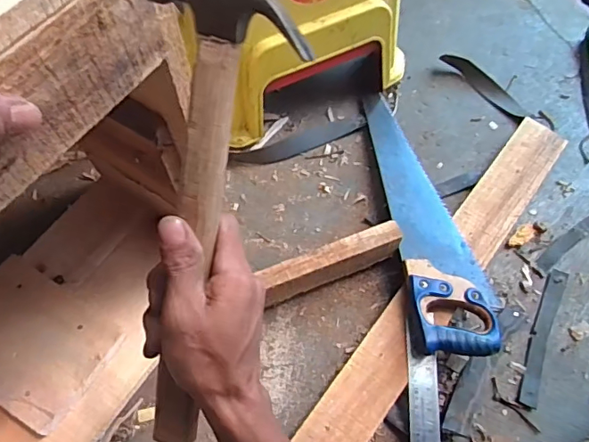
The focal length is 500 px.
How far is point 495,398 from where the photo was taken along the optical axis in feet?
2.014

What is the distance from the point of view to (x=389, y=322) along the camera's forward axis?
0.630 m

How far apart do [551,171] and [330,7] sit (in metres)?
0.400

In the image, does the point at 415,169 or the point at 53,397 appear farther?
the point at 415,169

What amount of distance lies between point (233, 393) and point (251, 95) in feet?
1.606

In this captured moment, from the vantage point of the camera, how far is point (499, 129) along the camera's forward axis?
31.08 inches

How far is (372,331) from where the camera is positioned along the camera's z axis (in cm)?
63.2

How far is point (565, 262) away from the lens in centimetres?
68.7

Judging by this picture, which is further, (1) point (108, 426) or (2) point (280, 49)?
(2) point (280, 49)

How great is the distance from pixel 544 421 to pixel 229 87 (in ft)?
1.878

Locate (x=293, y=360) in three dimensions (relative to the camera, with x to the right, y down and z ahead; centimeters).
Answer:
(-0.1, 18.4, 64.8)

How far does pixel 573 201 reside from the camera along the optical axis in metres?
0.726

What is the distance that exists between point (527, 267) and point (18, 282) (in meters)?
0.686

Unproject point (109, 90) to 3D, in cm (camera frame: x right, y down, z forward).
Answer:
(-12.0, -8.4, 34.3)

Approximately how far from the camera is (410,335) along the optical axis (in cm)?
61.4

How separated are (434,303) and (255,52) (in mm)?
396

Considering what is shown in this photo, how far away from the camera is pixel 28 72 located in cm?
28.9

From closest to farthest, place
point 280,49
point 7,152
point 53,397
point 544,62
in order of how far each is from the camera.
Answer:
point 7,152
point 53,397
point 280,49
point 544,62

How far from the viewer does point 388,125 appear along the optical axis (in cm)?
79.2

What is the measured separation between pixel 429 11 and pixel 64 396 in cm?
85.3

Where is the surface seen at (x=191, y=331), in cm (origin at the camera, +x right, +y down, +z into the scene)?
(-6.3, 6.7, 30.4)

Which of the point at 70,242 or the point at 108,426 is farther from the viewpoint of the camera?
the point at 70,242

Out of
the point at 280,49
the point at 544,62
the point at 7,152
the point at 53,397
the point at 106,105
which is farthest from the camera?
the point at 544,62
